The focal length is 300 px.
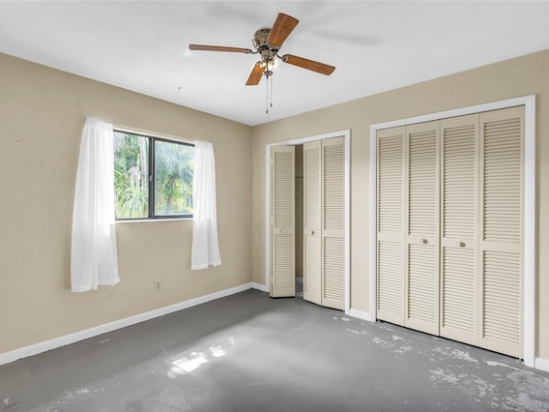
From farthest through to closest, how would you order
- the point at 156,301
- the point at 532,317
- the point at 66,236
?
1. the point at 156,301
2. the point at 66,236
3. the point at 532,317

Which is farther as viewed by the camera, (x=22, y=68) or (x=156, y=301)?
(x=156, y=301)

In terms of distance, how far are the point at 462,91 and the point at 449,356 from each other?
238cm

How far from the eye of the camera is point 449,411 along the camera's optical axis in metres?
1.86

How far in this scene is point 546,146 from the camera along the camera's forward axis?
231cm

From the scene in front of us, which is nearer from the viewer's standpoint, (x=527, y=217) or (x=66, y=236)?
(x=527, y=217)

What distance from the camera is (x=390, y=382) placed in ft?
7.16

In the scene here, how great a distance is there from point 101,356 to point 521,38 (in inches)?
166

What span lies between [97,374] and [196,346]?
30.7 inches

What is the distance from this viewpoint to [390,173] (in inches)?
127

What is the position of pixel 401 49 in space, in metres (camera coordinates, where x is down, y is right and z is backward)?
(-1.25, 1.02, -2.36)

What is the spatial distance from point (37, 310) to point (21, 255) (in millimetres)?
503

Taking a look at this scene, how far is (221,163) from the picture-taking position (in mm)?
4235

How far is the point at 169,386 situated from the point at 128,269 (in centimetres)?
148

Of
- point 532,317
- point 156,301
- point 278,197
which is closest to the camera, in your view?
point 532,317

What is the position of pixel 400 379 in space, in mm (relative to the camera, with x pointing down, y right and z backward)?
(1301, 947, -2213)

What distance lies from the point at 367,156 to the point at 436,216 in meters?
0.98

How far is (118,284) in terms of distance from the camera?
3.18 meters

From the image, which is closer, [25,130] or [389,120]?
[25,130]

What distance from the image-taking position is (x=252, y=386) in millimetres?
2170

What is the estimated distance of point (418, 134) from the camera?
3.01 metres

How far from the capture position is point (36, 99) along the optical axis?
2.67 metres

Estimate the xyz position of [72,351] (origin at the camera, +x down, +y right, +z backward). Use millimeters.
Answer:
(1291, -1795, -2707)
